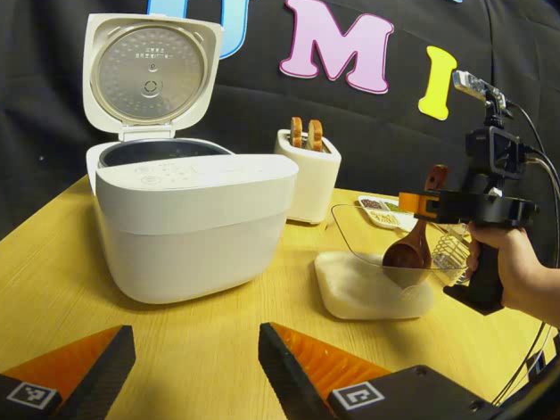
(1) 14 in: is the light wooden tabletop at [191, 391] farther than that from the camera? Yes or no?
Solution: No.
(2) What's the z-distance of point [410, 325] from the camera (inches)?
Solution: I'd say 14.6 in.
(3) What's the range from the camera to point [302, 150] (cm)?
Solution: It's 52.5 cm away.
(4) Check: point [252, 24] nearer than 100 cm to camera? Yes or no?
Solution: Yes.
